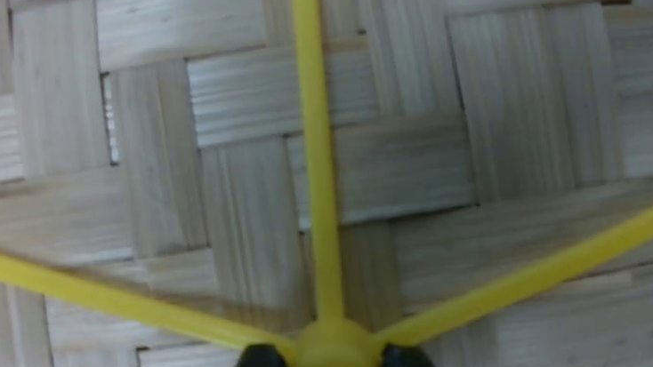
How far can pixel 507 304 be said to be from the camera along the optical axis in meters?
0.122

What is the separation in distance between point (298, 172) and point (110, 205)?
0.030 metres

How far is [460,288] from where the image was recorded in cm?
12.7

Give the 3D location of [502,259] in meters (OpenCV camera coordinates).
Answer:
(0.027, 0.012, 0.125)

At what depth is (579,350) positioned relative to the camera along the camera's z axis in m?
0.126

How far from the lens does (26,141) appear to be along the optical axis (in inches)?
4.97

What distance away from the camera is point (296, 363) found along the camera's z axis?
0.113 m

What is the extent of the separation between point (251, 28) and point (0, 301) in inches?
2.29

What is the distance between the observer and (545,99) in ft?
0.415

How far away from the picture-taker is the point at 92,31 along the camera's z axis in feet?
0.415

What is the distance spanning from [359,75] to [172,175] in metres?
0.033

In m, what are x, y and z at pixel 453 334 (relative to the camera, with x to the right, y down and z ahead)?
(0.020, 0.024, 0.129)

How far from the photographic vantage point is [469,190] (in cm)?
12.5

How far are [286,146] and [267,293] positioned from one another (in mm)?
23

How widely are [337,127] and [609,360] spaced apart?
56 mm

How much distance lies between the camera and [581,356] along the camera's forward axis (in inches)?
4.95

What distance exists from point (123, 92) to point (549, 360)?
0.079m

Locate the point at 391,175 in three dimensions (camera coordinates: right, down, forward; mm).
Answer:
(10, -1, 125)
